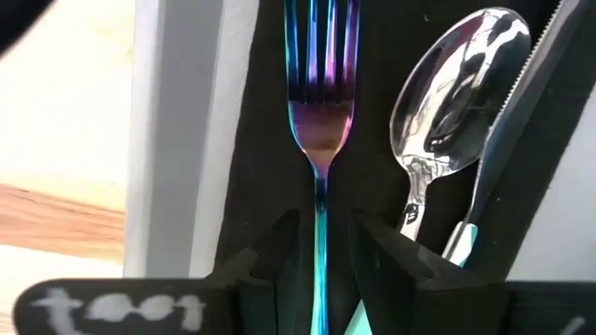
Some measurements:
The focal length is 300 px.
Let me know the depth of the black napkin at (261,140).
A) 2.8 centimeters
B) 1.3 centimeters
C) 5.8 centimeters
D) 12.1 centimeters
D)
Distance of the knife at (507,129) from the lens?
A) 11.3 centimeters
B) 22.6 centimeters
A)
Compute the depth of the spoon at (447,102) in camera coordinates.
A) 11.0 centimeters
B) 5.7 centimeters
A)
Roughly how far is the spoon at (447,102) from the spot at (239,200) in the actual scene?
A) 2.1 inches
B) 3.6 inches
B)
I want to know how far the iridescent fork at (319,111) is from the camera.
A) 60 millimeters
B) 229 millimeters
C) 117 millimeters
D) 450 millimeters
C)
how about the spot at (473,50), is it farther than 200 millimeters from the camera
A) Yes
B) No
B)
